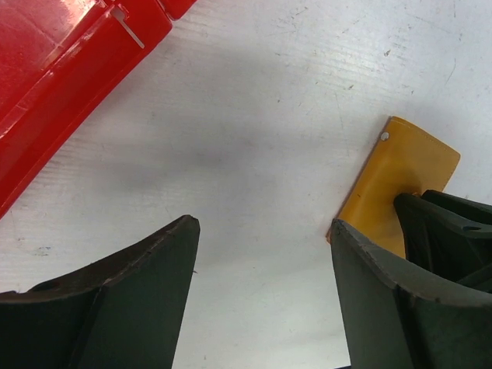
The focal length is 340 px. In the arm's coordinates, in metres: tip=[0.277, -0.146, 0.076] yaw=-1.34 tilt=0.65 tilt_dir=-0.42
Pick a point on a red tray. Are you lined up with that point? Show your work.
Red tray: at (27, 81)
Going straight down, the gripper lands at: (219, 175)
Offset right in the picture ≈ -0.080 m
Offset up in the picture ≈ 0.061 m
Picture right, in the arm's axes = (cos(yaw), sin(yaw)) = (cos(-1.34), sin(-1.34)) = (0.229, -0.973)
Picture up, in the arm's axes = (-sin(yaw), cos(yaw)) = (0.973, 0.229)
Move = offset right × picture right + offset up × picture up = -0.080 × (0.229, -0.973) + 0.061 × (0.973, 0.229) = (0.041, 0.092) m
New position = tip + move = (0.277, -0.146) + (0.041, 0.092) = (0.318, -0.054) m
Distance to move = √(0.041² + 0.092²) = 0.101 m
Lined up (within 0.02 m)? 0.101 ≥ 0.02, so no
